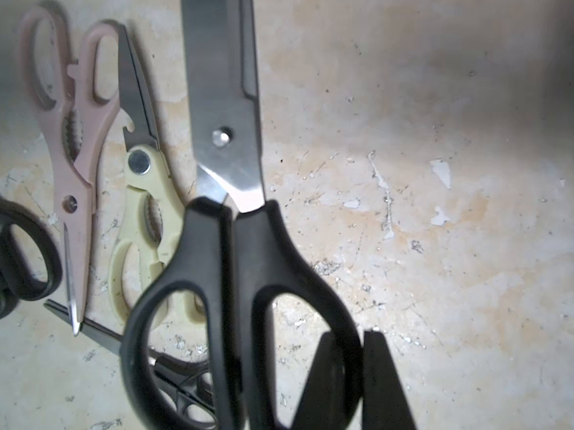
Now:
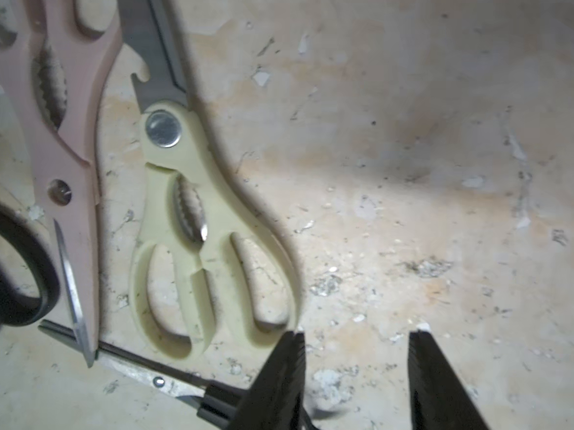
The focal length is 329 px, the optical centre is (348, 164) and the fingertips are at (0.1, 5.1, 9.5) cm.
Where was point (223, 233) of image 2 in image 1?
[174, 235]
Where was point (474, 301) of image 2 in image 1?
[357, 295]
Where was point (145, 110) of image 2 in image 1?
[129, 150]
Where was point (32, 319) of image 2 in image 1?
[40, 296]
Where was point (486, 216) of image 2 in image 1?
[362, 229]
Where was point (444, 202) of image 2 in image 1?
[332, 218]
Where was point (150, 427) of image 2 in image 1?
[114, 391]
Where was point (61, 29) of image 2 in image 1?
[83, 98]
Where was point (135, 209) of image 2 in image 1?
[119, 218]
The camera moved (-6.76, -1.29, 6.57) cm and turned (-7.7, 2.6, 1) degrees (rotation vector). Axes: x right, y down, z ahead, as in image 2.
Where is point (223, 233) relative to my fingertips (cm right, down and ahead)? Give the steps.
In image 1: (174, 235)
Lens distortion: small
Without the rotation = (174, 235) rotated by (7.7, -2.6, -1) degrees = (159, 194)
Parallax in x = 159 − 223 = -64 px
Pixels from centre = 159 − 348 = -189 px
Depth = (focal length × move right − pixels from centre × move ahead) / parallax = (329 × (-6.76) − (-189) × 6.57) / (-64) = (-2224.04 − (-1241.73)) / (-64) = -982.31 / (-64) = 15.3 cm
Right of the camera ≈ -5.9 cm
Down from the camera ≈ 3.0 cm
Offset = (right, down, depth) − fingertips = (-5.9, 3.0, 15.3) − (0.1, 5.1, 9.5) = (-6.0, -2.1, 5.8) cm
Is that point where the fingertips would close? no
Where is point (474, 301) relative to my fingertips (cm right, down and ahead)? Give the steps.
In image 1: (357, 295)
Lens distortion: small
Without the rotation = (357, 295) rotated by (7.7, -2.6, -1) degrees = (344, 246)
Parallax in x = 344 − 474 = -130 px
Pixels from centre = 344 − 348 = -4 px
Depth = (focal length × move right − pixels from centre × move ahead) / parallax = (329 × (-6.76) − (-4) × 6.57) / (-130) = (-2224.04 − (-26.28)) / (-130) = -2197.76 / (-130) = 16.9 cm
Right of the camera ≈ 6.4 cm
Down from the camera ≈ 6.6 cm
Offset = (right, down, depth) − fingertips = (6.4, 6.6, 16.9) − (0.1, 5.1, 9.5) = (6.3, 1.5, 7.4) cm
Is that point where the fingertips would close? no
